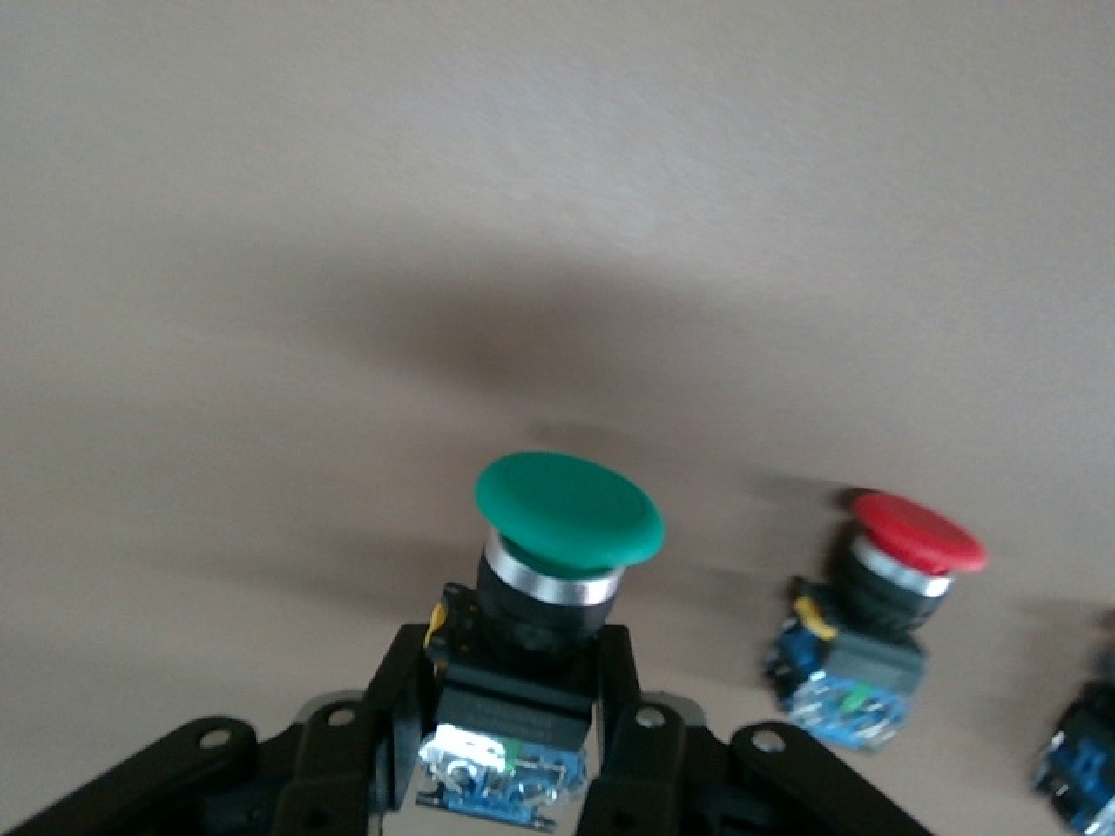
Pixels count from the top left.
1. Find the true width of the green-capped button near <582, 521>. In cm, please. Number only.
4
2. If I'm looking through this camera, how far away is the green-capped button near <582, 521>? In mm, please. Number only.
133
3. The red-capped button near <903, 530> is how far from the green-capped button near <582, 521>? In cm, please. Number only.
12
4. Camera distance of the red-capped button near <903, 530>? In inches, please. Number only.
8
